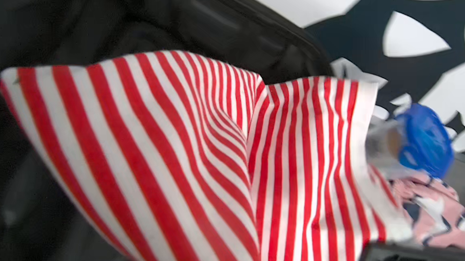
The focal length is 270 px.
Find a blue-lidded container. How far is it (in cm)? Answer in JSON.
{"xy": [407, 143], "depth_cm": 33.8}
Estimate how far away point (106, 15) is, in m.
0.30
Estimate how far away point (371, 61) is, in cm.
44.7
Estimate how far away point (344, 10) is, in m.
0.37
